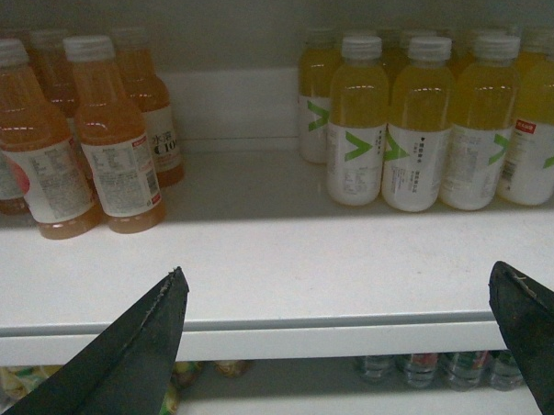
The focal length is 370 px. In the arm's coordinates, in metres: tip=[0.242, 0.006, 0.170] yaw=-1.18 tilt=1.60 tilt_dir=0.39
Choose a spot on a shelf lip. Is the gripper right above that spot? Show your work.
Shelf lip: at (322, 337)
Where the gripper would land: below the image
Gap right in the image ~ 0.005 m
Gap up in the image ~ 0.138 m
Image right, in the arm's axes = (cos(yaw), sin(yaw)) = (cos(-1.18), sin(-1.18)) = (0.381, -0.925)
Image up, in the arm's axes = (-sin(yaw), cos(yaw)) = (0.925, 0.381)
Move = gap right * image right + gap up * image up = 0.005 * (0.381, -0.925) + 0.138 * (0.925, 0.381) = (0.130, 0.048) m
New position = tip + move = (0.242, 0.006) + (0.130, 0.048) = (0.372, 0.054) m
Distance to move = sqrt(0.130**2 + 0.048**2) = 0.139 m
Lined up (within 0.02 m)? 0.139 >= 0.02, so no
